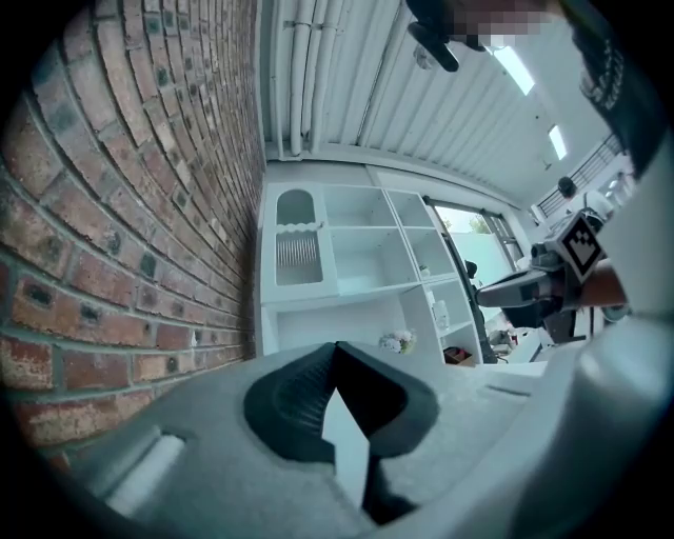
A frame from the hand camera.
By what amount is the point at (358, 136) deeper than the point at (318, 147)?
(a) 12.1 inches (b) 33.4 inches (c) 20.1 inches
a
How far away does the point at (204, 171) sit from the point where this was shot?
(a) 13.9 inches (b) 27.9 inches
a
How far does the point at (204, 171) sit from the point at (284, 137)?
(a) 19.9 inches (b) 42.9 inches (c) 92.6 inches
b
Which of the two, the point at (424, 238) or the point at (224, 293), is further from the camera?
(a) the point at (424, 238) (b) the point at (224, 293)
a
Of the two, the point at (284, 137) and the point at (439, 168), which one is farther back?
(a) the point at (284, 137) (b) the point at (439, 168)
b
Let me check the distance from the point at (224, 293) to the point at (439, 168).
(a) 802.0 inches (b) 408.3 inches (c) 105.8 inches (d) 207.9 inches
c
